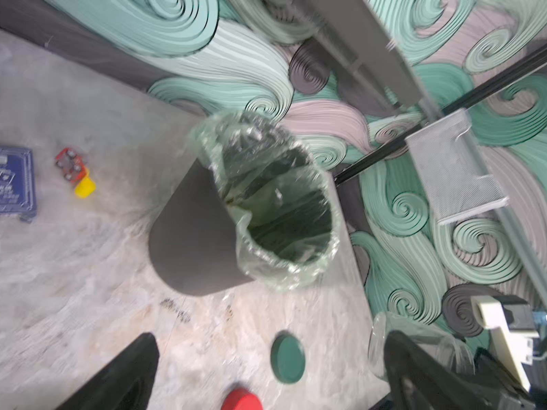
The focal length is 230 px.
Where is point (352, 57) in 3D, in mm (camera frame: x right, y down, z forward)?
(128, -222, 377)

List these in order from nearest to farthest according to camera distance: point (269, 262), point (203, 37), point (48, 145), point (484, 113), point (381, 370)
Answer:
point (269, 262) → point (48, 145) → point (381, 370) → point (203, 37) → point (484, 113)

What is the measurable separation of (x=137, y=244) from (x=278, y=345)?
32.4 cm

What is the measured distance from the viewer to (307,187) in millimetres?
355

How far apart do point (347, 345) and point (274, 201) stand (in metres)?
0.452

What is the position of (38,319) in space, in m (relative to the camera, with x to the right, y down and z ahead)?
(-0.289, 0.133, 0.276)

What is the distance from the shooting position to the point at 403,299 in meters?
0.757

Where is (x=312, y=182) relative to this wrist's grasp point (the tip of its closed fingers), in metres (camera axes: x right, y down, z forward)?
(0.060, -0.083, 0.256)

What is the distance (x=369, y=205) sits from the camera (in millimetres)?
890

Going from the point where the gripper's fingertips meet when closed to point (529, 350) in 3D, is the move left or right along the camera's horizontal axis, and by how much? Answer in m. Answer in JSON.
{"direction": "right", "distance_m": 0.288}

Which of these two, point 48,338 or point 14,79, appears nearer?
point 48,338

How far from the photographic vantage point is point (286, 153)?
35.3 cm

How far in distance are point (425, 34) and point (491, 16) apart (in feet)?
0.444

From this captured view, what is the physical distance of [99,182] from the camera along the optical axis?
37.9 cm

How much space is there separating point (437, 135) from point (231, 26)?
0.611 m

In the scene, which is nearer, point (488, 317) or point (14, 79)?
point (488, 317)

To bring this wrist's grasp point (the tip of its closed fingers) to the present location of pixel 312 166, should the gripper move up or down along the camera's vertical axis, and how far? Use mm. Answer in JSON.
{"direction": "up", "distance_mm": 106}

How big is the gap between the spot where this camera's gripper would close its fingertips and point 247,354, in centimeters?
39.3

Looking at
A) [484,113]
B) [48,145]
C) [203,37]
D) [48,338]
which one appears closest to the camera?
[48,338]

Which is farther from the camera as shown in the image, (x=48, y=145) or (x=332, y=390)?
(x=332, y=390)

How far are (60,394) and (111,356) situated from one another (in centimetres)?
5.5

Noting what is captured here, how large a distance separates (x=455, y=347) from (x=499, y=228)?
460 millimetres

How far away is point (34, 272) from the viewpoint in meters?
0.290

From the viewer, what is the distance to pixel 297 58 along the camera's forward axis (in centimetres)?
53.7

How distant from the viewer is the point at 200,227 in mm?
254

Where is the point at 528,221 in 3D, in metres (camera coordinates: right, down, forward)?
(0.635, 0.039, 0.578)

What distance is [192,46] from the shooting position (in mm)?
477
